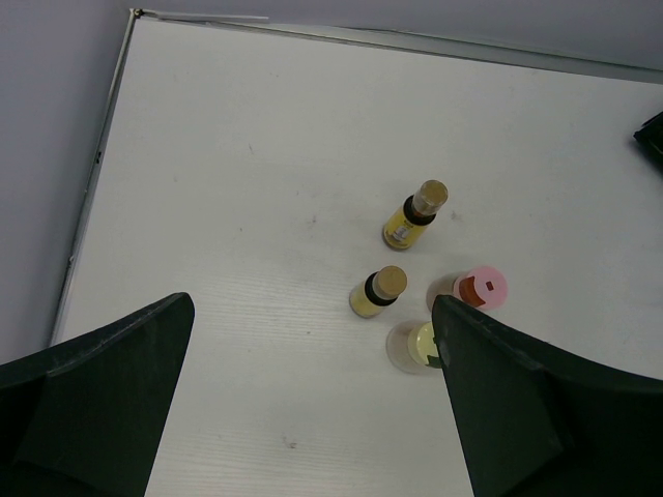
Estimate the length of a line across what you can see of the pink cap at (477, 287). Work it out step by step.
Real span ≈ 5.4 cm
Endpoints: (453, 287), (507, 287)
Span in pixels = 507 - 453 = 54 px
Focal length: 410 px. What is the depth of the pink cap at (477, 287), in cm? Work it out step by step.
Distance from the camera = focal length * real span / span in pixels = 410 * 5.4 / 54 = 41.0 cm
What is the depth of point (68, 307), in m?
0.486
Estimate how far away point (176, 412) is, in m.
0.464
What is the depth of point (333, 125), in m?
0.570
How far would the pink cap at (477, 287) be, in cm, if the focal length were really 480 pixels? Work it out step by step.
Distance from the camera = focal length * real span / span in pixels = 480 * 5.4 / 54 = 48.0 cm
